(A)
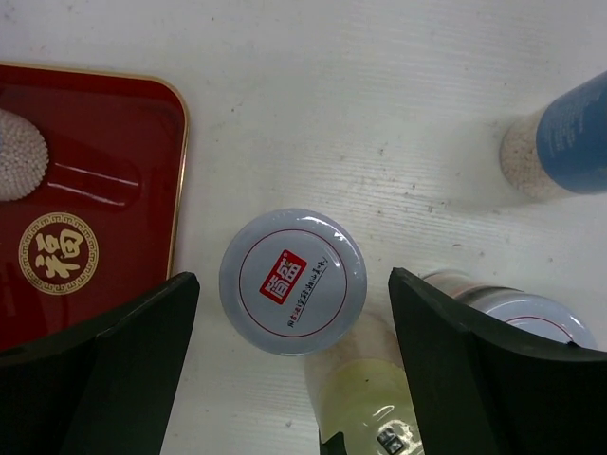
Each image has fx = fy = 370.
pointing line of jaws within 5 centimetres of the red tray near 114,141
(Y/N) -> N.
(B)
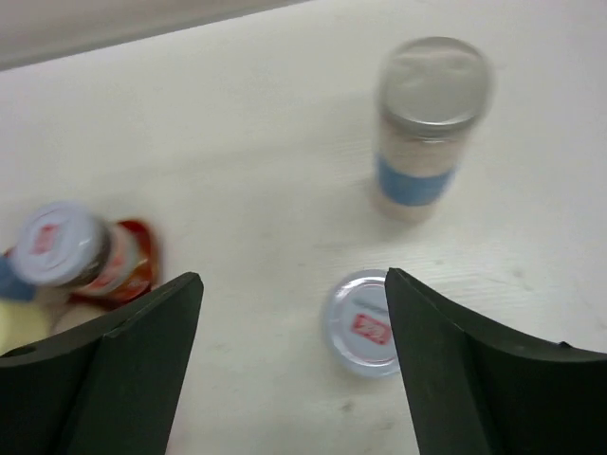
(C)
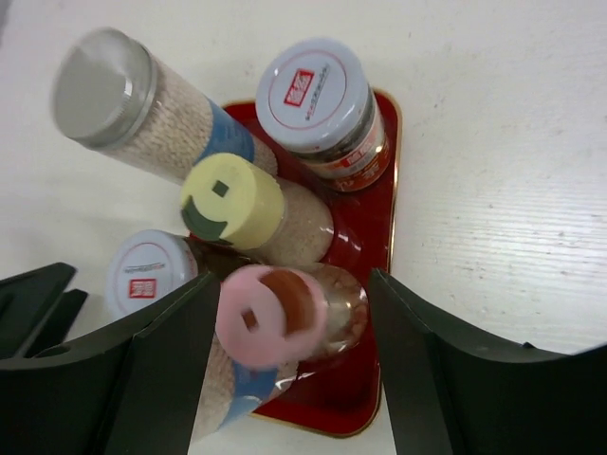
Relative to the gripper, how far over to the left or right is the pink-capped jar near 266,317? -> Left: 1.2 centimetres.
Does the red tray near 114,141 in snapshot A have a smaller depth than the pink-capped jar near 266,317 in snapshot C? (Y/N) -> N.
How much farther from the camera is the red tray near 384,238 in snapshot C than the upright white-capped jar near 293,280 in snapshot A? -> 10.9 centimetres.
